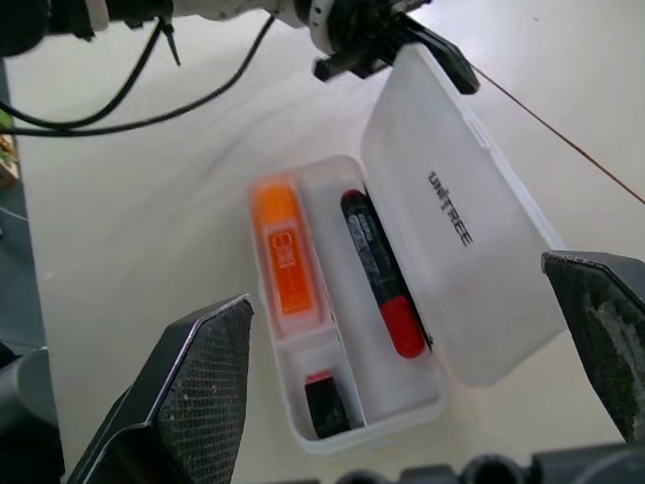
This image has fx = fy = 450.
estimated depth of the red marker (meters):
0.269
grip width for the red marker (meters):
0.019
the orange highlighter camera range (meters):
0.282
Distance (the red marker, the orange highlighter) (meters):
0.060
